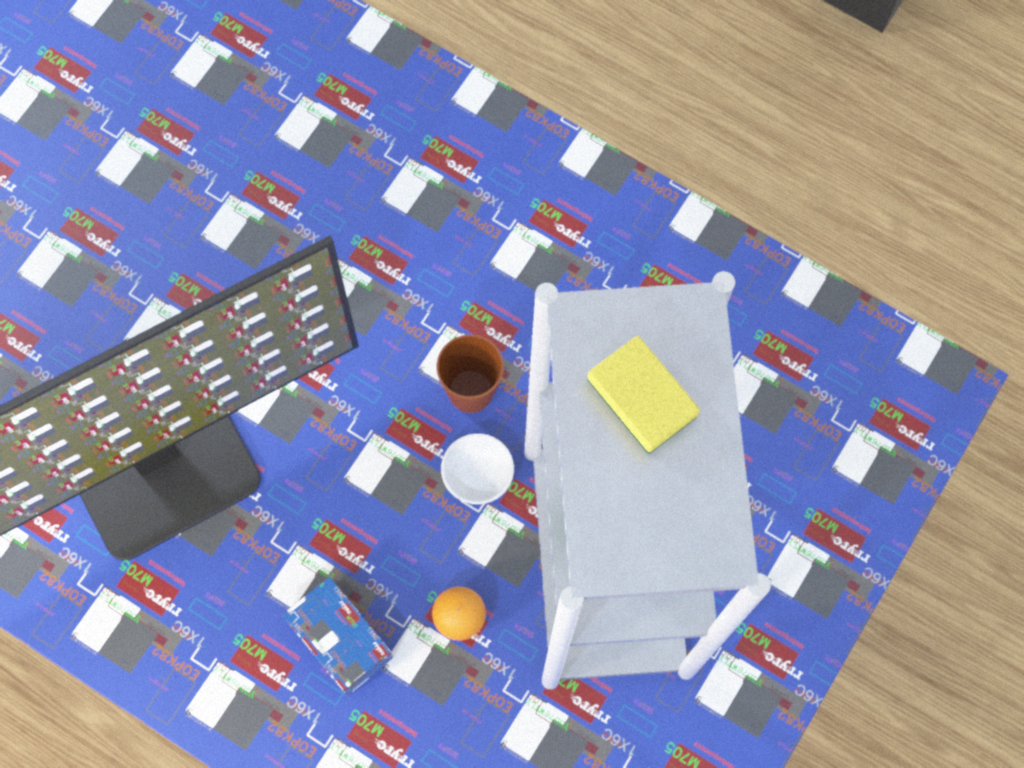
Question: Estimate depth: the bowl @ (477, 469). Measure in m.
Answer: 2.25 m

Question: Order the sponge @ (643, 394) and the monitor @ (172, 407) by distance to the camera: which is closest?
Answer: The sponge

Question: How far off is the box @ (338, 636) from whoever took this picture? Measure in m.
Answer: 2.12 m

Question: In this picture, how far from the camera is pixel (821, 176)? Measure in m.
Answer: 3.33 m

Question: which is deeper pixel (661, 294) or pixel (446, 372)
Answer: Pixel (446, 372)

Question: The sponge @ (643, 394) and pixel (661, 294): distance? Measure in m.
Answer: 0.11 m

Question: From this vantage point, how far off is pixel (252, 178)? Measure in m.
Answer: 2.37 m

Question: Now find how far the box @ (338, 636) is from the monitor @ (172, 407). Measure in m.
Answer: 0.36 m

